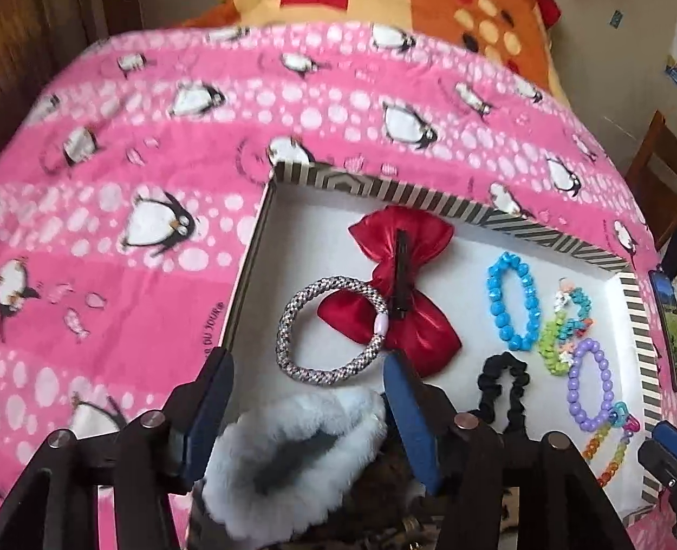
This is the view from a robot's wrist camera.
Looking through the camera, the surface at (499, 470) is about 6.0 cm away.
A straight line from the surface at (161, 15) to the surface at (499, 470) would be 82.8 cm long.
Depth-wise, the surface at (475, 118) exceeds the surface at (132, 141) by 8.5 cm.
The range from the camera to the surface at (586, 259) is 23.8 cm.
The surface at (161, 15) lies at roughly 47.2 cm from the camera.
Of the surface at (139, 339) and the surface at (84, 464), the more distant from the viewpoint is the surface at (139, 339).
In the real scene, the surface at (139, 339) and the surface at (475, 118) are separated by 36.1 cm, point to point.
